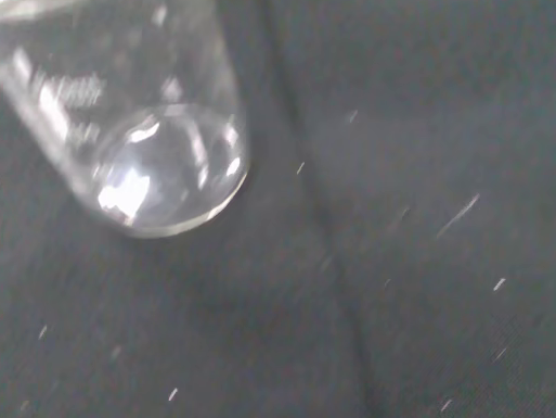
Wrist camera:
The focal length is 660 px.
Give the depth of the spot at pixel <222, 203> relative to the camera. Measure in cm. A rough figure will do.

22 centimetres

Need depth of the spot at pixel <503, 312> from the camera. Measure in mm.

193 millimetres

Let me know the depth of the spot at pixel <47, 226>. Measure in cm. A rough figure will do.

23 centimetres

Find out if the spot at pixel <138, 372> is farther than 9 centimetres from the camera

Yes

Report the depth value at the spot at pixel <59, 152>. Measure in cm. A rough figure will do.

19 centimetres

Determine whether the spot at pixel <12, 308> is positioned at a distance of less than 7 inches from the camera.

No

